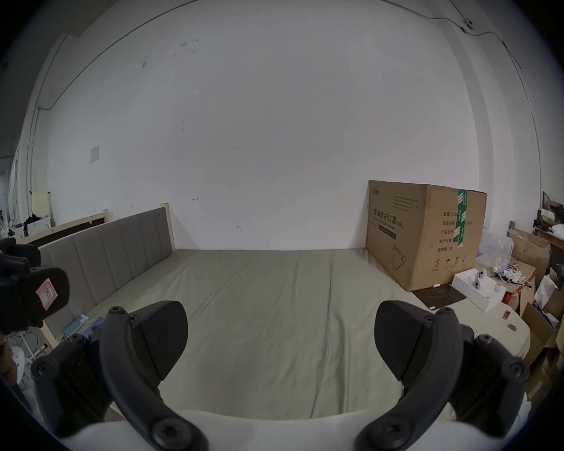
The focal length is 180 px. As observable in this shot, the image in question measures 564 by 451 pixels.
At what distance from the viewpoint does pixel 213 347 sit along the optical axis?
457 millimetres

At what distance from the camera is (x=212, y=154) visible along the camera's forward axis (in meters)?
1.132

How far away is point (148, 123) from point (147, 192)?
0.599 metres

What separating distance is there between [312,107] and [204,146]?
0.798 meters

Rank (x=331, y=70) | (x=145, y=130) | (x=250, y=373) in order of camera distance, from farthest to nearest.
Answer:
(x=145, y=130), (x=331, y=70), (x=250, y=373)

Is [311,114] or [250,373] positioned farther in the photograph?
[311,114]

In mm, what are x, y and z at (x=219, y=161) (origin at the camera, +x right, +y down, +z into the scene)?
(-433, -443, 1145)

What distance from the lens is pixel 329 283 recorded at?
816 mm

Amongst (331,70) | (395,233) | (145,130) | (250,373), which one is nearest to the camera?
(250,373)

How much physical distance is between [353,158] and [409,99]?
0.741 m

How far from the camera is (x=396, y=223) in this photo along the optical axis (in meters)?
0.827

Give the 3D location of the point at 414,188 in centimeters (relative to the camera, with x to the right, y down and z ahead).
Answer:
(59.0, -16.2, 64.6)

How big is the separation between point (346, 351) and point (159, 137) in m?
1.726

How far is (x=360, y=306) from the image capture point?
63.4cm

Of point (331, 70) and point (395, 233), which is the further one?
point (331, 70)

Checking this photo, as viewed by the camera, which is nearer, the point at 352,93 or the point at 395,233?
the point at 395,233

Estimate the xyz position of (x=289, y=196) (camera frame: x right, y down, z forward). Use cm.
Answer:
(4.9, -19.4, 119.2)

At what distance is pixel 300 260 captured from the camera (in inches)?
43.20

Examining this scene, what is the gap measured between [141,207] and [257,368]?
1538 mm

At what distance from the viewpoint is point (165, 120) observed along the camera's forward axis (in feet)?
3.491

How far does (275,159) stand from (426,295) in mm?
1166

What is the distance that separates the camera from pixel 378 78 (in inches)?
35.79

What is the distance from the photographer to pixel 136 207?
124.6 centimetres
